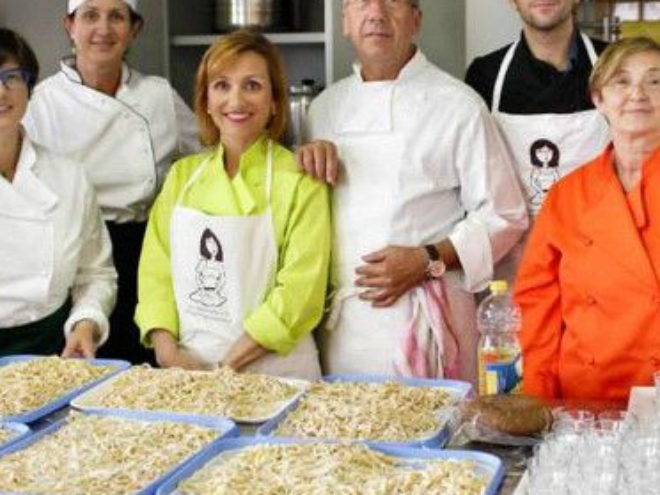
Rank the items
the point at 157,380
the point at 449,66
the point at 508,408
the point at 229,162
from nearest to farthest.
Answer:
the point at 508,408, the point at 157,380, the point at 229,162, the point at 449,66

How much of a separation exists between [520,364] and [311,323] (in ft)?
1.43

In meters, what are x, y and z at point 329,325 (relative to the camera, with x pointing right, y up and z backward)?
(0.00, -0.17, -2.51)

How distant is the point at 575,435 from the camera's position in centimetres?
149

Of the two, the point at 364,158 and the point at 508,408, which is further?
the point at 364,158

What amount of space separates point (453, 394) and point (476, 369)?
68 cm

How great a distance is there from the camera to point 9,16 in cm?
428

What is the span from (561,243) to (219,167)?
2.40ft

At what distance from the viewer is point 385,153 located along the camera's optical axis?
8.24 feet

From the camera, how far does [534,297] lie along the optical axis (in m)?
2.19

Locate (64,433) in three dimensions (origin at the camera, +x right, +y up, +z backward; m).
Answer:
(-0.40, -0.28, -1.81)

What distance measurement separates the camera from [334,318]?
2.50m

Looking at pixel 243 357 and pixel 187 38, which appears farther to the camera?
pixel 187 38

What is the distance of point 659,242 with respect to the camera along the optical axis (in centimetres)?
206

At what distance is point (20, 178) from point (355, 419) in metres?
1.06

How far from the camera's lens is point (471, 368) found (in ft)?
8.56

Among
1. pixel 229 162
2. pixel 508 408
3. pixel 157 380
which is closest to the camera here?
pixel 508 408

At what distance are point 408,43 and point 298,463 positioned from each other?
1.28 metres

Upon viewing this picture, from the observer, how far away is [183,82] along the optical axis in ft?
13.5

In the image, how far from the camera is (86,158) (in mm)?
2834

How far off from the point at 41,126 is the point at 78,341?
69cm

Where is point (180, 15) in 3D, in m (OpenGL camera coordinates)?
(-0.52, 0.80, -4.06)
